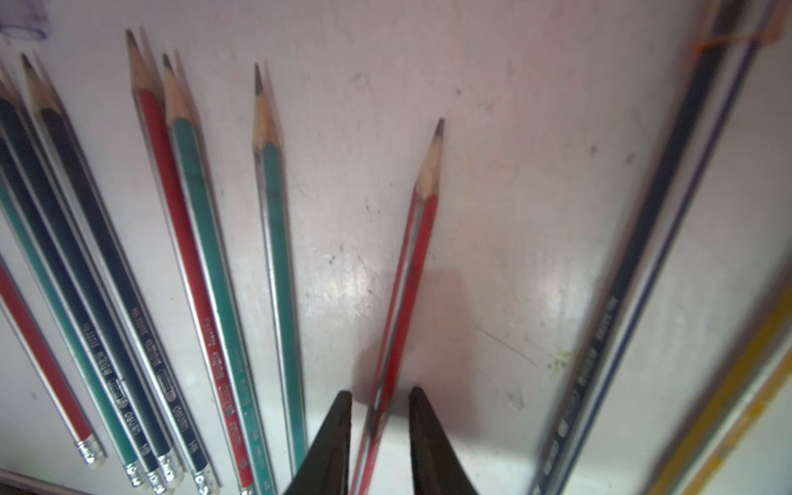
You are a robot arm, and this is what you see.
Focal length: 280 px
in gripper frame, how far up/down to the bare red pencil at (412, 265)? up: 4.7 centimetres
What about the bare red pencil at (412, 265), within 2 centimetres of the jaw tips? no
